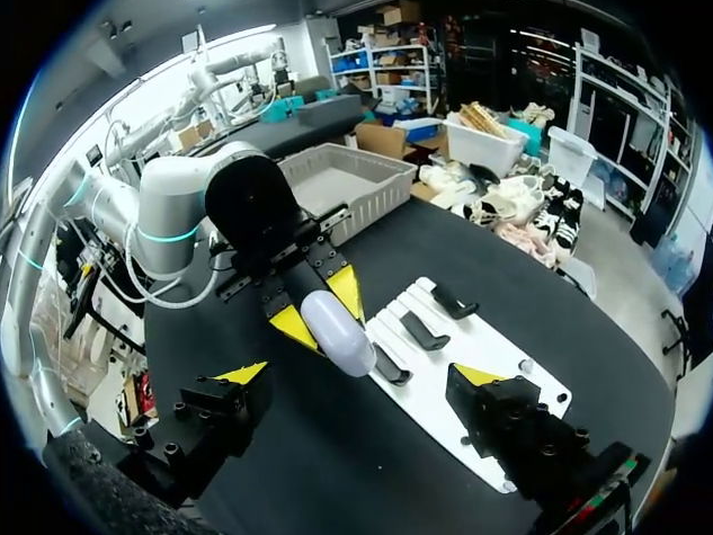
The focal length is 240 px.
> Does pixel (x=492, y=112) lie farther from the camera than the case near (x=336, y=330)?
Yes.
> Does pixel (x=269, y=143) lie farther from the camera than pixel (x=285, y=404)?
Yes.
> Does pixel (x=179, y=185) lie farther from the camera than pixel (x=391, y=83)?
No.
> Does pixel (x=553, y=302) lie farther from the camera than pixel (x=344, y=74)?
No.
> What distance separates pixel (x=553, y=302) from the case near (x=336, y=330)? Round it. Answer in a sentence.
Taking depth into account, pixel (x=553, y=302) and the case near (x=336, y=330) are 15 in apart.
